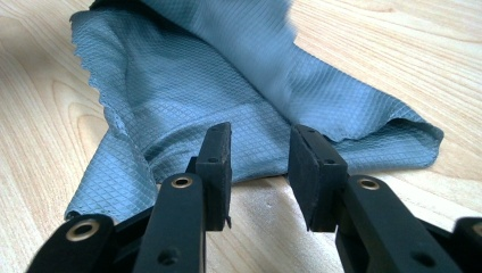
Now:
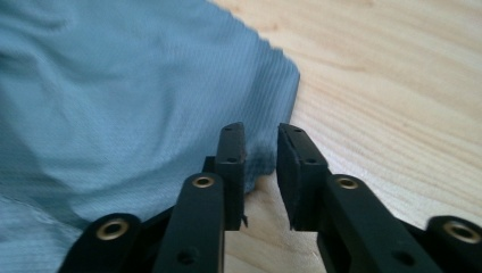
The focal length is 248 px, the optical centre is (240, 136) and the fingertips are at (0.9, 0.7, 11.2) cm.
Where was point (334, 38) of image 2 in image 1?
[450, 17]
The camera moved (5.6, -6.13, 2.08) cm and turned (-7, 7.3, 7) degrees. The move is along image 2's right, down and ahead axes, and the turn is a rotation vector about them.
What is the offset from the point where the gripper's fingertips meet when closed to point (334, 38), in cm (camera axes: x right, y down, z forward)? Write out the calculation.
Match in image 1: (450, 17)
Lens distortion: small
Corrected for the turn = (450, 17) rotated by (7, -7.3, -7) degrees = (396, -33)
Parallax in y = -33 - 38 = -71 px
Pixels from centre = -33 - 136 = -169 px
Depth = (focal length * move down - pixels from centre * move ahead) / parallax = (248 * (-6.13) - (-169) * 2.08) / (-71) = (-1520.24 - (-351.52)) / (-71) = -1168.72 / (-71) = 16.5 cm
Right of the camera = (x - centre x) * depth / focal length = (334 - 240) * 16.5 / 248 = 6.3 cm
Down from the camera = (y - centre y) * depth / focal length = (38 - 136) * 16.5 / 248 = -6.5 cm
From the fingertips = (right, down, depth) - fingertips = (6.3, -6.5, 16.5) - (0.9, 0.7, 11.2) = (5.4, -7.2, 5.3) cm
Between the fingers? no
